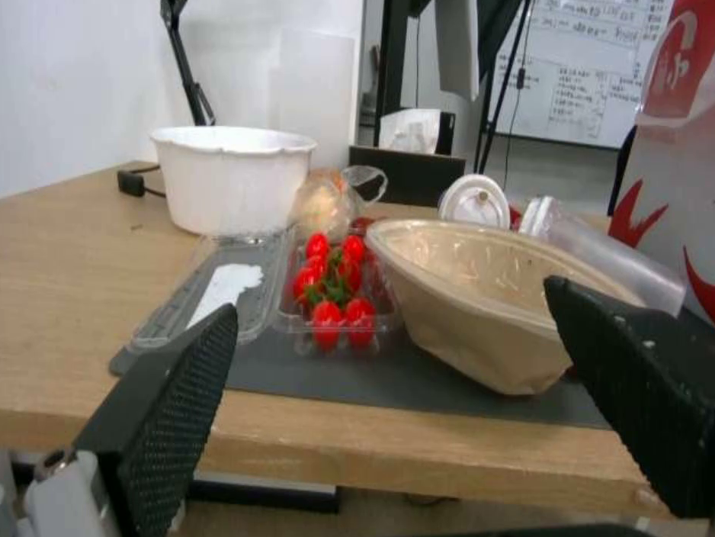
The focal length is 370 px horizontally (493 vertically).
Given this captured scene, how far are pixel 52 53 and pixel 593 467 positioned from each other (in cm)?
106.3

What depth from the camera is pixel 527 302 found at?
30.7 cm

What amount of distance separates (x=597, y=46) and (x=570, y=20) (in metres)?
0.24

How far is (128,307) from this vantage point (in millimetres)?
325

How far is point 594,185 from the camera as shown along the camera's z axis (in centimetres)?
292.7

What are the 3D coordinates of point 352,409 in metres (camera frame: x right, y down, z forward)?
(-0.003, 0.070, 0.245)

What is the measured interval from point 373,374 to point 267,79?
26.11 inches

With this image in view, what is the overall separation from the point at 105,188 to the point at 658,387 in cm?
75.4

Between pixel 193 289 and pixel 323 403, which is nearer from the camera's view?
pixel 323 403

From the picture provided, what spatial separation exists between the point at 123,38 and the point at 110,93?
9.3cm

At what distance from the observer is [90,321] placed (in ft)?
0.99

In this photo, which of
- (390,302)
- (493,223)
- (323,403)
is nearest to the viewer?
(323,403)

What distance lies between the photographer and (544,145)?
111.70 inches

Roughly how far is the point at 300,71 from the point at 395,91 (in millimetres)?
303

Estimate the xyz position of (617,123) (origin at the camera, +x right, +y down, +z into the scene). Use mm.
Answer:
(1806, -750, 2541)

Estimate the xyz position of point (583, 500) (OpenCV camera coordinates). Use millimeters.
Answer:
(136, 104, 219)

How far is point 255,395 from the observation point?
0.811 feet

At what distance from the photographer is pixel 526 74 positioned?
2.45 m

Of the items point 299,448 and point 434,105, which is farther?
point 434,105

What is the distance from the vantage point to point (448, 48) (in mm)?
1432

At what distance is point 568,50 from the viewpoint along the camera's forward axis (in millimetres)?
2420

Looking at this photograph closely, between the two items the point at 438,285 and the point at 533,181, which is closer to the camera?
the point at 438,285

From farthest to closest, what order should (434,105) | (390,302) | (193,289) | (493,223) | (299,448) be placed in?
(434,105), (493,223), (193,289), (390,302), (299,448)
